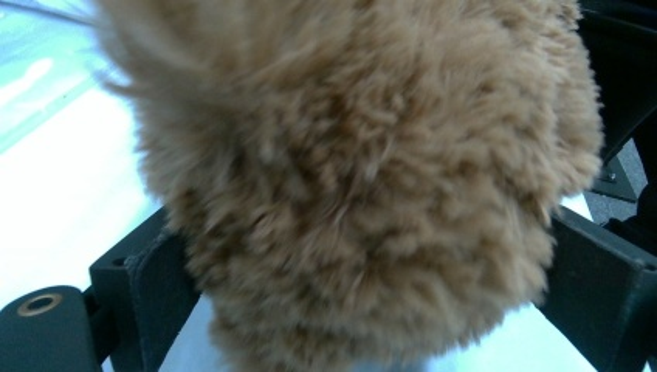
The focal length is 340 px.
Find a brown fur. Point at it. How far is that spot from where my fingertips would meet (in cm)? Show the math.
Where the fingertips would meet: pixel (357, 208), depth ≈ 11.4 cm
Brown fur: pixel (364, 186), depth ≈ 6.1 cm
Ahead = object depth − fingertip depth = 6.1 − 11.4 = -5.3 cm
Right of the fingertips ≈ -0.3 cm
Down from the fingertips ≈ -0.7 cm
Distance = √(ahead² + right² + down²) = √((-5.3)² + (-0.3)² + (-0.7)²) = 5.4 cm
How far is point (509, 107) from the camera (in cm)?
6.3
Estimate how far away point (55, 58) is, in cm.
22.2
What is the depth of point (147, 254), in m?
0.07
